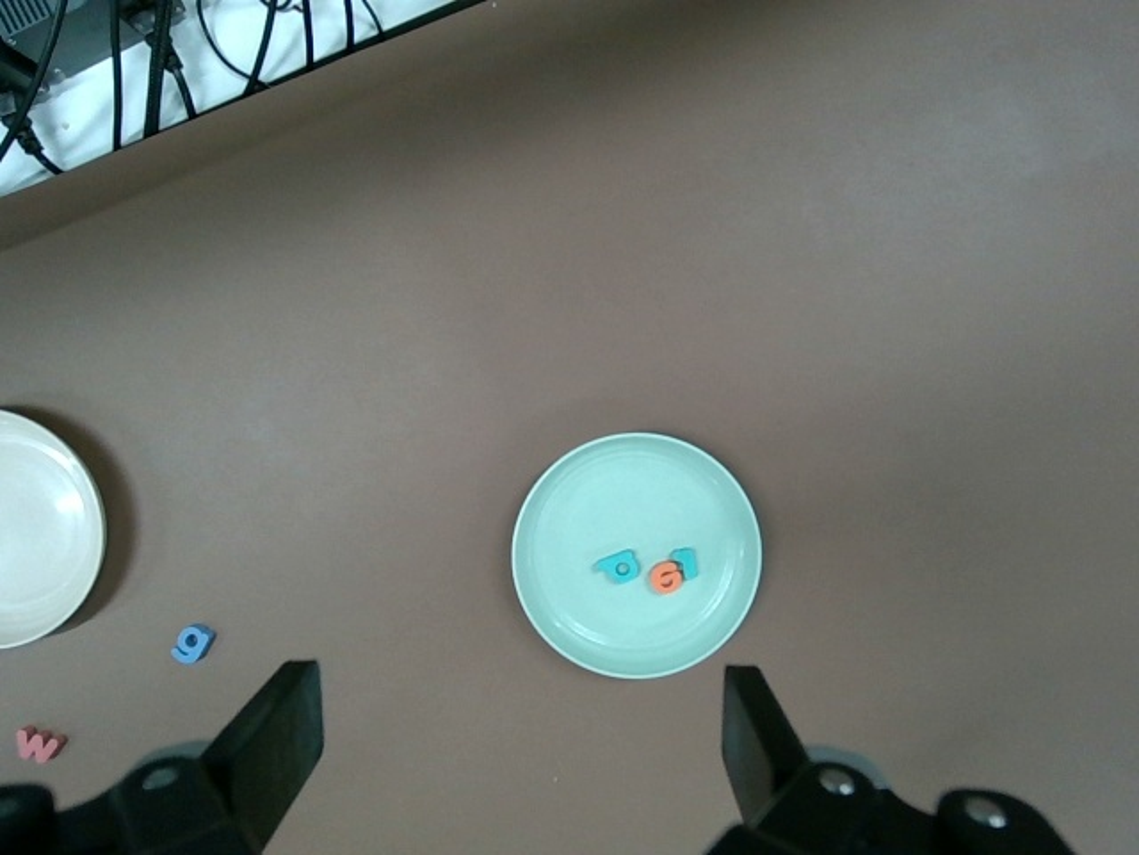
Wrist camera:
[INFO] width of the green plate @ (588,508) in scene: 200 millimeters
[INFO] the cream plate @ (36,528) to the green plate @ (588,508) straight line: 465 millimeters
